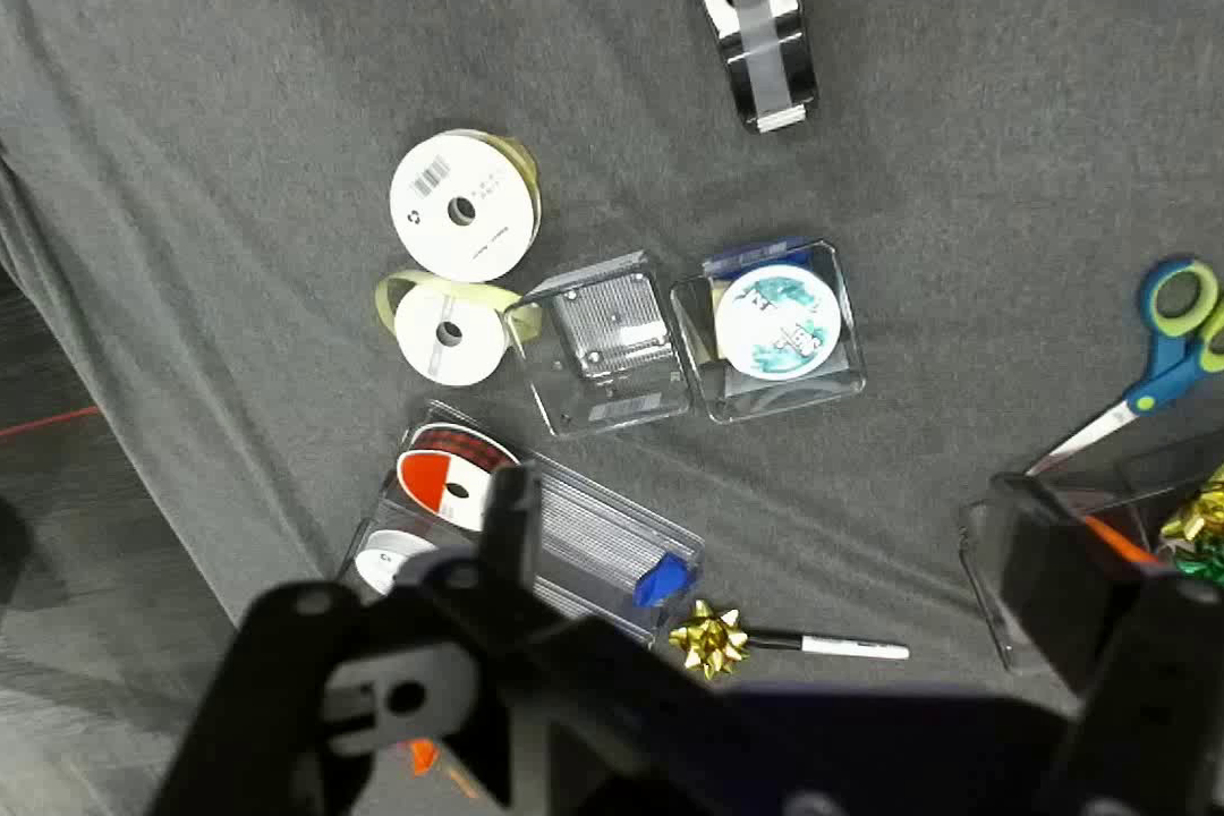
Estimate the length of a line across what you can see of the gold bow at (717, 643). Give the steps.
True span: about 5.6 cm
Edges: (689, 620), (739, 661)
Apparent span = sqrt((739 - 689)^2 + (661 - 620)^2) = 65 px
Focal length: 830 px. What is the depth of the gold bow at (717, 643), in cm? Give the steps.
Distance from the camera = focal length * true span / apparent span = 830 * 5.6 / 65 = 71.5 cm
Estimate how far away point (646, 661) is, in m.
0.09
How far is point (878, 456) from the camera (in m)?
0.62
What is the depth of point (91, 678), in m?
2.12
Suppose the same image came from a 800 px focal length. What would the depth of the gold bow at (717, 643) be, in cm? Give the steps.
Distance from the camera = focal length * true span / apparent span = 800 * 5.6 / 65 = 68.9 cm
